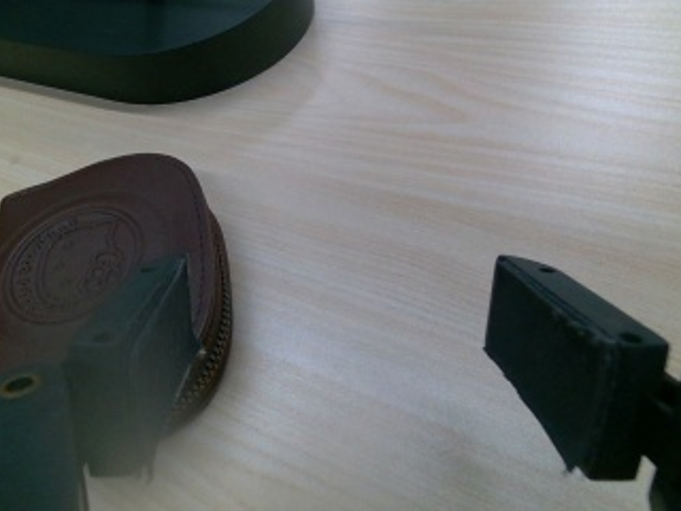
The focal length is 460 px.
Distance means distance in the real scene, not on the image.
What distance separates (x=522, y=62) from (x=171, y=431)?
221 mm

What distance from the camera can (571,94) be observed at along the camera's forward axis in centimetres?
21.3

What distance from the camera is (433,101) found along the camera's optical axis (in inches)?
8.63

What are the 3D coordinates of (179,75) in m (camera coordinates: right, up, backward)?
(-0.080, 0.090, -0.223)

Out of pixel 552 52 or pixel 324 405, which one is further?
pixel 552 52

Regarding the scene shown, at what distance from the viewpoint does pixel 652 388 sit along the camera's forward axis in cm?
7.2

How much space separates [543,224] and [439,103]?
0.077 meters

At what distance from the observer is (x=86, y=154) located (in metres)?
0.220

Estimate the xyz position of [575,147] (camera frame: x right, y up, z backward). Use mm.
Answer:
(95, 44, -197)

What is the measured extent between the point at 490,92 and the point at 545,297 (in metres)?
0.160

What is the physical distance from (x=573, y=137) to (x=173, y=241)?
0.544 feet

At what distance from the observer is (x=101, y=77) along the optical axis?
229 millimetres

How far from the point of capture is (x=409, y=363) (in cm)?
15.2

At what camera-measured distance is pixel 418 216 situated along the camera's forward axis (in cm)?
18.4

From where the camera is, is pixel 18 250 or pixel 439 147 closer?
pixel 18 250

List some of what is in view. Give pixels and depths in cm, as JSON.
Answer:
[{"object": "pouch", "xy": [84, 265], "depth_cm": 14.9}]

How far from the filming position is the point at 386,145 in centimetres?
20.6

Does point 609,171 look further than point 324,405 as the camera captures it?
Yes
